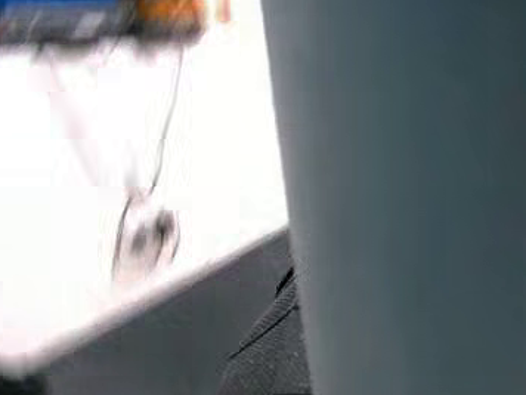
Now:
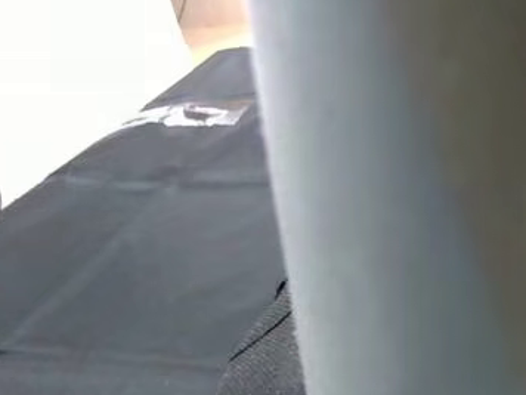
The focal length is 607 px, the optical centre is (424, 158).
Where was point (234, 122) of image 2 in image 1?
hidden
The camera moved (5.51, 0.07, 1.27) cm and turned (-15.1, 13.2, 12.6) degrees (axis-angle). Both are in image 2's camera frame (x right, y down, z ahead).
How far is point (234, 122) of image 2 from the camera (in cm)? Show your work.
Same point in image 1: hidden, so can't triangulate
Estimated depth ≈ 62.9 cm
